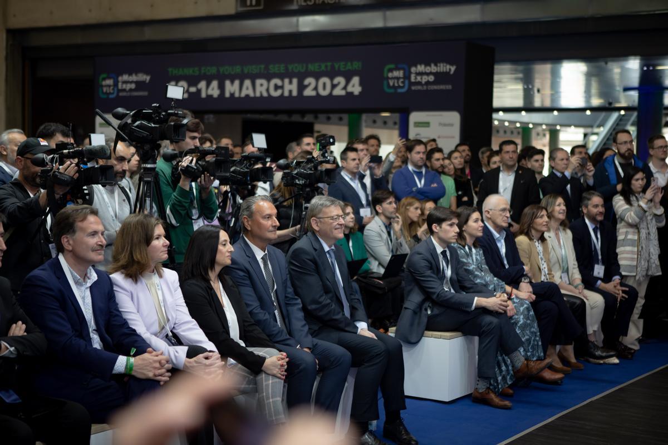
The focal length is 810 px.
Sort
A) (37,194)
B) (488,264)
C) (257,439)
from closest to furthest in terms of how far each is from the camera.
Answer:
(257,439), (37,194), (488,264)

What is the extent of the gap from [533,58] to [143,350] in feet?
28.7

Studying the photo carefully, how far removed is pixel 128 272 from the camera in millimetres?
3764

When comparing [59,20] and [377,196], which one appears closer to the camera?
[377,196]

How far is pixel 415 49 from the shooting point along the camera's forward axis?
1030 cm

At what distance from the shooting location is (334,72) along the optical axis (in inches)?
431

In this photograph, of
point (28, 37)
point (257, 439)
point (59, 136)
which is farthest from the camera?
point (28, 37)

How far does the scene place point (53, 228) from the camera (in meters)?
3.54

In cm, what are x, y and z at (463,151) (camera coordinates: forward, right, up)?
(941, 151, 83)

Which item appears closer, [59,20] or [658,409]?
[658,409]

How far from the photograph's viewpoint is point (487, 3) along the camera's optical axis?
10688mm

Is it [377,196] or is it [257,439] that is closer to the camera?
[257,439]

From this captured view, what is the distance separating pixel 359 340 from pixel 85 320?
1740 mm

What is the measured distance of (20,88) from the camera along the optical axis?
47.7 ft

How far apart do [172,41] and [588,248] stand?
7.97 metres

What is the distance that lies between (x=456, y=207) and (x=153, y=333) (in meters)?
5.22

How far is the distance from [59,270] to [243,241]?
132cm

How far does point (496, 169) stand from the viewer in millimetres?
8094

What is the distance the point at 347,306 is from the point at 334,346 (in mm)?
548

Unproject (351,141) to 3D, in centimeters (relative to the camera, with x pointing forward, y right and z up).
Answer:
(746, 16, 75)

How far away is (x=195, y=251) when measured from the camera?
4.16 meters

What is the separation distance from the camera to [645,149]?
16.1 metres

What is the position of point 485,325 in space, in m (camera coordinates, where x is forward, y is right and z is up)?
(5.53, 1.04, -0.70)
